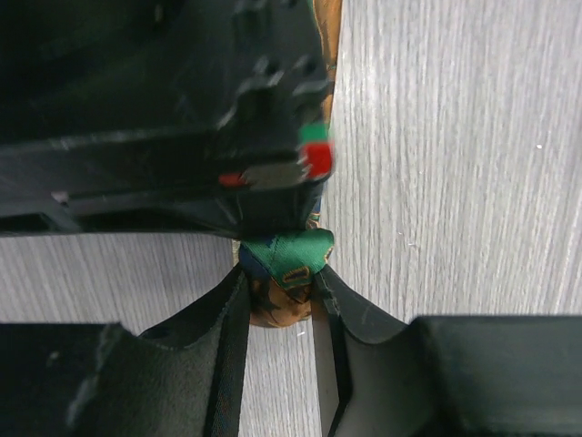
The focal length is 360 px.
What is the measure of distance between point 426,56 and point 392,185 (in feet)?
0.177

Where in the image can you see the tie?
(286, 274)

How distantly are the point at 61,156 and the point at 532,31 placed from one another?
0.178m

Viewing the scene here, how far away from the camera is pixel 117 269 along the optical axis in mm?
155

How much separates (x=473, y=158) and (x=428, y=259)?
52mm

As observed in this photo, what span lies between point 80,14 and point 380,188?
13.4cm

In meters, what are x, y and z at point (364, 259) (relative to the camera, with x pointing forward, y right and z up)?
(0.170, 0.034, -0.018)

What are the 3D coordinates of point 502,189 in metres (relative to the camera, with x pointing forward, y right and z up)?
(0.168, 0.100, 0.015)

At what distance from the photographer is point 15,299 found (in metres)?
0.153

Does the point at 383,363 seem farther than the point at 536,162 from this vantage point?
No

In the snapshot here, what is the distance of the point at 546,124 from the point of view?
160mm

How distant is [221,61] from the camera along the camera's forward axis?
0.169 ft

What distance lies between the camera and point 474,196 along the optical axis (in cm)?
16.7

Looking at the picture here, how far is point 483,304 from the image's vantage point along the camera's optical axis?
189mm

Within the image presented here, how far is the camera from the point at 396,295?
0.180m

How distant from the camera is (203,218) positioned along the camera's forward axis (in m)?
0.105

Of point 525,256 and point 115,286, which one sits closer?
point 115,286

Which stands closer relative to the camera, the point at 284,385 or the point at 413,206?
the point at 413,206
